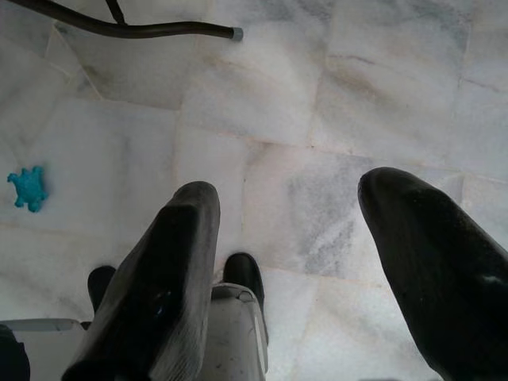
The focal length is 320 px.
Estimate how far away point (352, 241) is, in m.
0.635
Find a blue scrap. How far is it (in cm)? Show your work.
Pixel: (28, 184)
Edges: (24, 168), (31, 211)
Apparent size = √((31 − 24)² + (211 − 168)²) = 44 px
Actual size ≈ 9.0 cm
Depth = focal length × actual size ÷ apparent size = 320 × 9.0 ÷ 44 = 65.5 cm
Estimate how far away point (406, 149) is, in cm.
65.5
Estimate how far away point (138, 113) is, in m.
0.674
